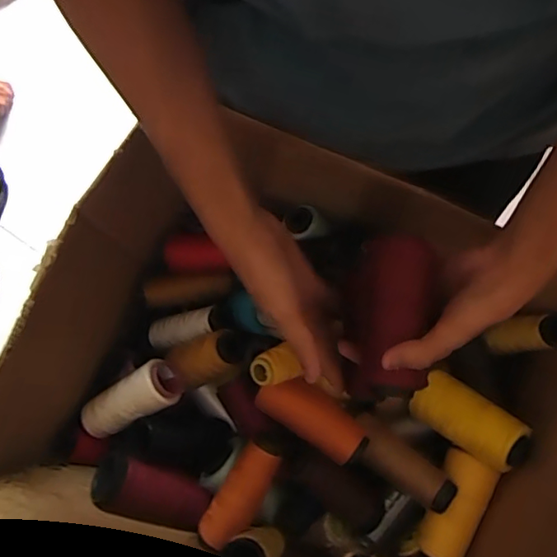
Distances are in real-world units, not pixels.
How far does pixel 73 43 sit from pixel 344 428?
1.363 m

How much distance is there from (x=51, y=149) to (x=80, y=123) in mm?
123

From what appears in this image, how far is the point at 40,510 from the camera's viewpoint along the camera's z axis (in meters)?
0.440

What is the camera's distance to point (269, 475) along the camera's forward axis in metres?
0.496

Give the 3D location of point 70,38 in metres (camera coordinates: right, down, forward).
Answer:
(-0.555, -0.641, 1.435)

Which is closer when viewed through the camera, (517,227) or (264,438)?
(517,227)

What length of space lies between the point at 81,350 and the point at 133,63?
341 millimetres

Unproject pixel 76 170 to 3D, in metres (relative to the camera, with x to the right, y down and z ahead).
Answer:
(-0.538, -0.286, 1.431)

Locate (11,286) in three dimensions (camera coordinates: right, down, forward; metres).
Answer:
(-0.597, 0.017, 1.202)

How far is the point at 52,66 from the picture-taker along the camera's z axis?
4.631 ft

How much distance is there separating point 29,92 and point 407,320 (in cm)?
132.3

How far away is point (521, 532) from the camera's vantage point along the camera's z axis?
448 millimetres

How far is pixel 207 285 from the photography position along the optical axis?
0.589 meters

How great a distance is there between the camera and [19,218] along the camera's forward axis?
49.99 inches

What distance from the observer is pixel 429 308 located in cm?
39.2

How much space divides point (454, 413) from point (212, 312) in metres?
0.260

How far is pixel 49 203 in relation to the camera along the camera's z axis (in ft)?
4.442

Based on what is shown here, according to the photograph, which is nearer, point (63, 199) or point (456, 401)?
point (456, 401)

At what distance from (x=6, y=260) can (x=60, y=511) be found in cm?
90.1

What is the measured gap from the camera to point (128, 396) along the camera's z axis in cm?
52.6

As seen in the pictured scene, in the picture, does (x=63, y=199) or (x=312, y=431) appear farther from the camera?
(x=63, y=199)

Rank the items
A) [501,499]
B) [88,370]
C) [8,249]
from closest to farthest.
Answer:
[501,499], [88,370], [8,249]

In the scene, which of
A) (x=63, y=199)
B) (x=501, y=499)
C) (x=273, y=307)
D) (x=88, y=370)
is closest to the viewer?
(x=273, y=307)
